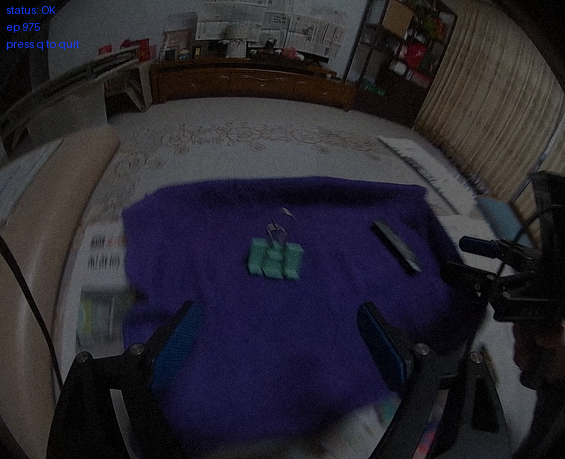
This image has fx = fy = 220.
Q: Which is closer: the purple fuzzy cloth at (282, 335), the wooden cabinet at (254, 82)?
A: The purple fuzzy cloth
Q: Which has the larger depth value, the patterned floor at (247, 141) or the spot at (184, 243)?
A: The patterned floor at (247, 141)
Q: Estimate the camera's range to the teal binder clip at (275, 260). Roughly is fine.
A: Roughly 18 centimeters
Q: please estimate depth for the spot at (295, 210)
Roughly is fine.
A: Roughly 23 centimeters
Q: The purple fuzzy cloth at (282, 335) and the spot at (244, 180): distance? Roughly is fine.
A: Roughly 14 centimeters
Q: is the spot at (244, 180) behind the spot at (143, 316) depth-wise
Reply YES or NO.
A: YES
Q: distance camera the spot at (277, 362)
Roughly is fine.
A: Roughly 15 centimeters
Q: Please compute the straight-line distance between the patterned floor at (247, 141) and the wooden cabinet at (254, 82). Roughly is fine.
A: Roughly 166 centimeters
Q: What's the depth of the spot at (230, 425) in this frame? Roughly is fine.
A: Roughly 11 centimeters
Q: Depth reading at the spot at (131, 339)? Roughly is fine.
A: Roughly 11 centimeters
